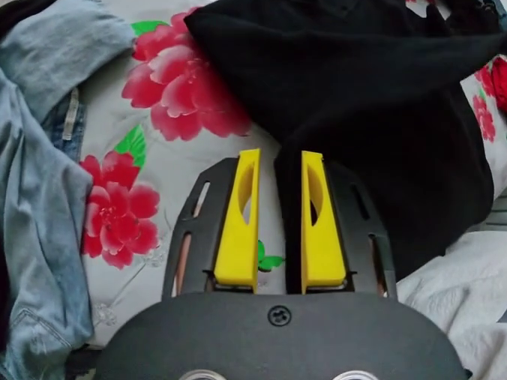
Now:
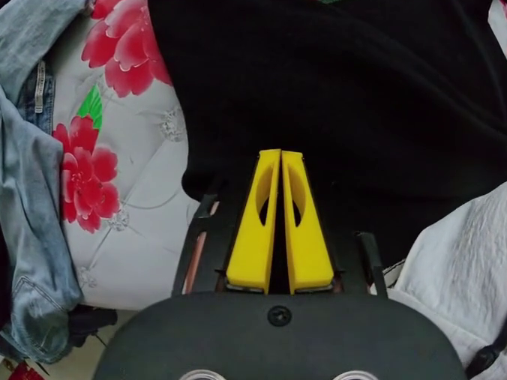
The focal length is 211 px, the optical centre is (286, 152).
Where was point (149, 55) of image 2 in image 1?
[198, 107]
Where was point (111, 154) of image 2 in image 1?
[153, 192]
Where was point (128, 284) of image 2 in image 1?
hidden
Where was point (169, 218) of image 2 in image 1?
hidden
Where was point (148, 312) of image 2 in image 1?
on the gripper
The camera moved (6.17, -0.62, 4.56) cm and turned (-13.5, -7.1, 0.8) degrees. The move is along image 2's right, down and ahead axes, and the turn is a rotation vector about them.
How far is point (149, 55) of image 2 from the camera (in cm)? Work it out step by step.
Same point in image 1: (198, 107)
Lens distortion: too large to triangulate
Depth ≈ 17.0 cm
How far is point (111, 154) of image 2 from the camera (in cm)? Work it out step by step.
Same point in image 1: (153, 192)
Lens distortion: too large to triangulate
Depth ≈ 17.0 cm
